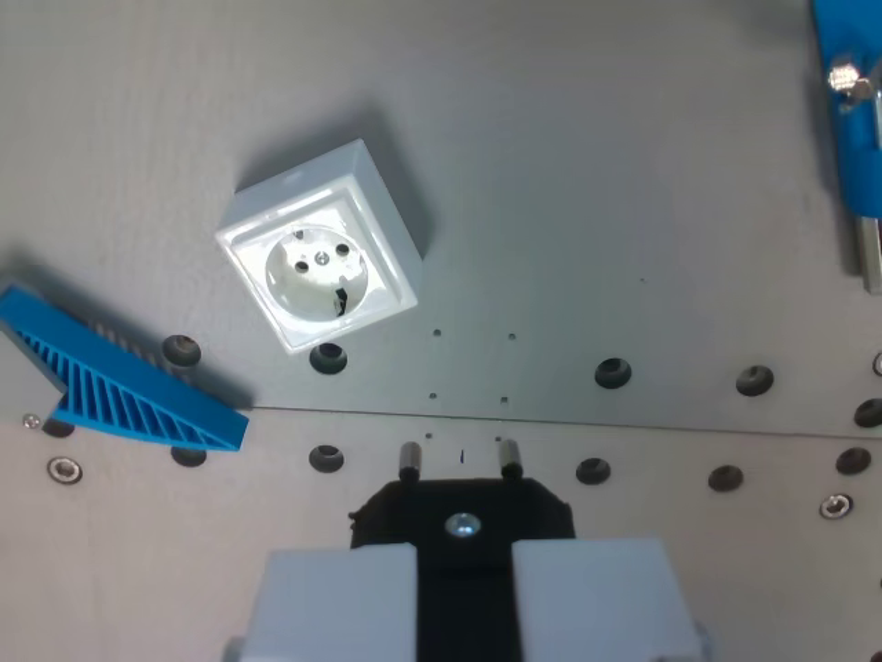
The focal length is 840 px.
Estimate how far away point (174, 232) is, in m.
0.377
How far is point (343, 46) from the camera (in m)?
0.338
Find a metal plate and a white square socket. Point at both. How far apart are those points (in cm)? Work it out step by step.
Metal plate: at (608, 171), depth ~ 36.5 cm
White square socket: at (317, 242), depth ~ 34.2 cm
Gap in the image plane ~ 12.6 cm
Depth gap = 36.5 - 34.2 = 2.3 cm
Total distance = sqrt(gap in the image plane**2 + depth gap**2) = sqrt(12.6**2 + 2.3**2) = 12.8 cm
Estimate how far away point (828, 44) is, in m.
0.338
